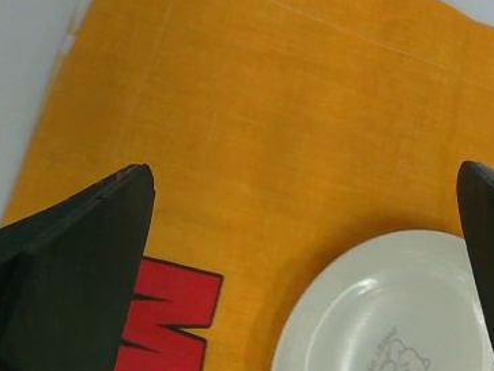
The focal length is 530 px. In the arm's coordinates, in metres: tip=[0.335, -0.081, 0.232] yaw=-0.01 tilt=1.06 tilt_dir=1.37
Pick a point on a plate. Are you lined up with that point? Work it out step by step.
Plate: at (384, 352)
Going straight down, the gripper lands at: (201, 187)
Error right in the image ≈ 0.129 m
Error up in the image ≈ -0.113 m
Image right, in the arm's axes = (cos(yaw), sin(yaw)) = (cos(-0.01), sin(-0.01)) = (1.000, -0.010)
Image up, in the arm's axes = (-sin(yaw), cos(yaw)) = (0.010, 1.000)
Move = error right * image right + error up * image up = 0.129 * (1.000, -0.010) + (-0.113) * (0.010, 1.000) = (0.128, -0.114) m
Goal = tip + move = (0.335, -0.081) + (0.128, -0.114) = (0.463, -0.195) m
Length of the move = sqrt(0.128^2 + (-0.114)^2) = 0.171 m
Lined up (within 0.02 m)? 0.171 >= 0.02, so no
